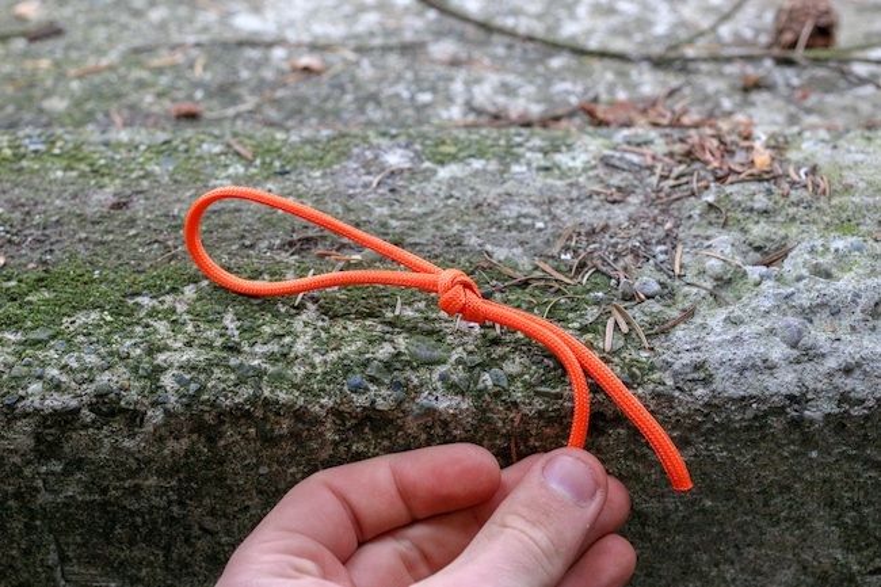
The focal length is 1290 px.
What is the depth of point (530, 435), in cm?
33.8
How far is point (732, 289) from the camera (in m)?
0.354
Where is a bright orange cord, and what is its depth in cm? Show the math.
Location: (452, 305)
Edge pixels: (199, 199), (687, 472)
Size in pixels = √((687 − 199)² + (472 − 199)²) = 559 px
Actual size ≈ 14.5 cm
Distance = focal length × actual size ÷ size in pixels = 1290 × 14.5 ÷ 559 = 33.5 cm
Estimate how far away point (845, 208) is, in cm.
37.6
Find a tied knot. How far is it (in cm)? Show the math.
Location: (461, 296)
Edge pixels: (442, 271), (483, 323)
Size in pixels = √((483 − 442)² + (323 − 271)²) = 66 px
Actual size ≈ 1.7 cm
Distance = focal length × actual size ÷ size in pixels = 1290 × 1.7 ÷ 66 = 33.2 cm
